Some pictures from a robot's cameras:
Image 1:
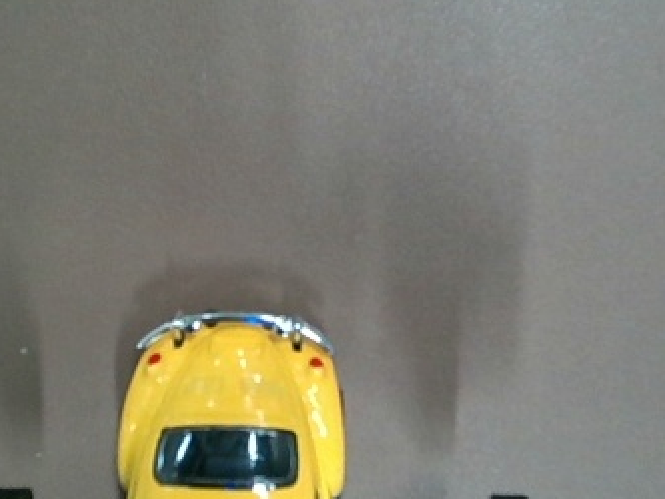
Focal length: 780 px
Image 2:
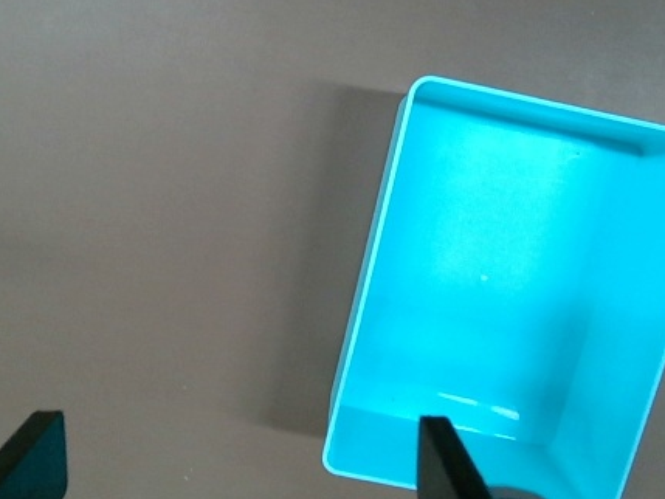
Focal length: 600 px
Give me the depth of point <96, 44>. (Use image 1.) 6.5 in
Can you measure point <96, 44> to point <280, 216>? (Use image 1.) 2.1 in
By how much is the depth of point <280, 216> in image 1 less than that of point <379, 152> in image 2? 14.5 in
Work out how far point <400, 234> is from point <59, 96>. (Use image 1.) 3.2 in
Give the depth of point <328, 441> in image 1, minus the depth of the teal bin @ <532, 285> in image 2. -16.3 in
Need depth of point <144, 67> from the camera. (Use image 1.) 6.5 in
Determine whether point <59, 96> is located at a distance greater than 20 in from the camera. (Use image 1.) nope
